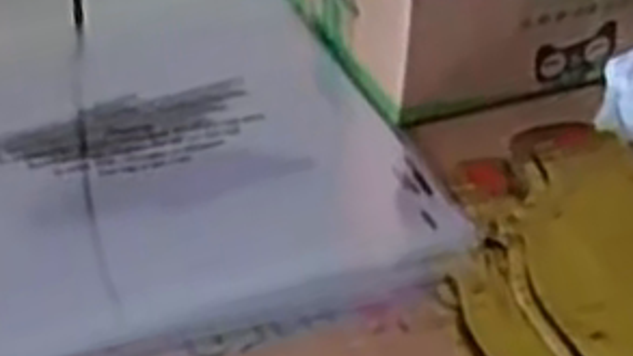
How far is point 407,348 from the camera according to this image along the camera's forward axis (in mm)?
530

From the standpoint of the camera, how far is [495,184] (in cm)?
60.3

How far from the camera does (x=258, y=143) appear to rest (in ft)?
2.023

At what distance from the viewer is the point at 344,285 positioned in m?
0.553

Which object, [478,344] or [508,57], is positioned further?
[508,57]

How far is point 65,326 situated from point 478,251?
0.162m

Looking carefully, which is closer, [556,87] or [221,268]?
[221,268]

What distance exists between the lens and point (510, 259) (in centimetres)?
56.3

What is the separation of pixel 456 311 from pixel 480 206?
5.6 cm

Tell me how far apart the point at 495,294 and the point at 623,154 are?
101mm

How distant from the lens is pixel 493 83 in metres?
0.629

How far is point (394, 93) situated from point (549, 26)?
7.4cm

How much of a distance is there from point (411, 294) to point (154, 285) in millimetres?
98

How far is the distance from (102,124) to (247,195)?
7.9 cm

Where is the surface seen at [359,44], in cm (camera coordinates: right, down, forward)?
(1.9, -5.9, 63.7)

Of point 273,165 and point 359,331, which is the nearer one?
point 359,331

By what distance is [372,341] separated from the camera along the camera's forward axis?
0.532m

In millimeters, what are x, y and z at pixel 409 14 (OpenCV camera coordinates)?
(38, -68, 592)

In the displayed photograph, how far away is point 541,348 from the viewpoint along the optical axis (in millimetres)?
531

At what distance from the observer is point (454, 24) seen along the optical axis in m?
0.600

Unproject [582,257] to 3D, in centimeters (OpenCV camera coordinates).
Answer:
(10.4, 3.1, 56.6)
